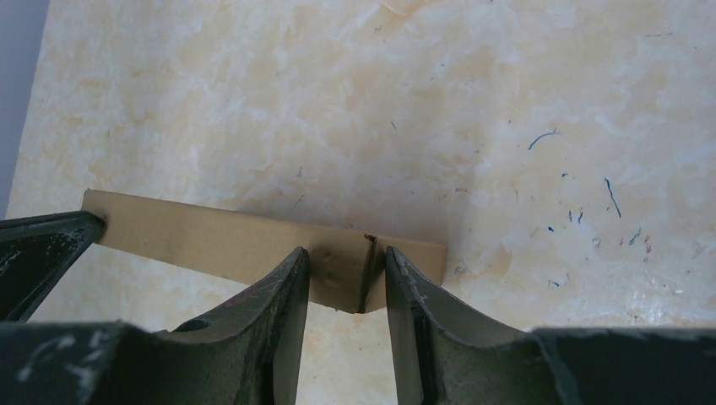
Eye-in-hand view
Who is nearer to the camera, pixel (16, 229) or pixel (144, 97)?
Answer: Pixel (16, 229)
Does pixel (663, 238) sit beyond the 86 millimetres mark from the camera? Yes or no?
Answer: Yes
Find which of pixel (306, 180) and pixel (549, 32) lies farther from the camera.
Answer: Pixel (306, 180)
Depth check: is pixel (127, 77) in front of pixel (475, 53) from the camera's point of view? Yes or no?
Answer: No
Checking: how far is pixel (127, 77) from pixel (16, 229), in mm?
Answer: Approximately 321 millimetres
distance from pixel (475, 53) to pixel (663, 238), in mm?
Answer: Approximately 165 millimetres
